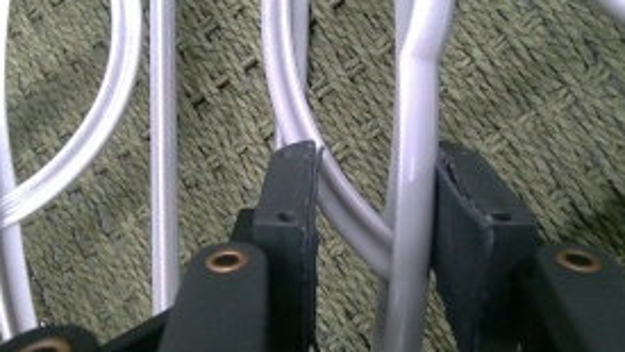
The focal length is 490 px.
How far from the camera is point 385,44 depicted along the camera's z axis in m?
0.169

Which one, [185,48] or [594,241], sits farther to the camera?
[185,48]

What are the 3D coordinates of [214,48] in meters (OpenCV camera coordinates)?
(-0.037, -0.048, 0.184)

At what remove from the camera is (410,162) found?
9.3 cm

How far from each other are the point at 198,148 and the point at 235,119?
0.058ft

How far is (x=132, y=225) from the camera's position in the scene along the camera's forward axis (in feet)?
0.621

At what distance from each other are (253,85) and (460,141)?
0.251 feet

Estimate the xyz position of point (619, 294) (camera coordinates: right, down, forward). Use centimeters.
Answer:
(4.0, 1.5, 6.3)

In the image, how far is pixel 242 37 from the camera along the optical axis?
182mm

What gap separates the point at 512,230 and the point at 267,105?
120mm

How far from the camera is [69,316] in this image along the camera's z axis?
0.194 m

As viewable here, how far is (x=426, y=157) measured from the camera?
0.093m

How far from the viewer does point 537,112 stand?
0.517 ft

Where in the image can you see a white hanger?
(414, 87)

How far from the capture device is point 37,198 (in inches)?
5.98

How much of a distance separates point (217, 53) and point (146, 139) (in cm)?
4.3

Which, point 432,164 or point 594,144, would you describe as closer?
point 432,164

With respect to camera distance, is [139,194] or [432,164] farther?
[139,194]
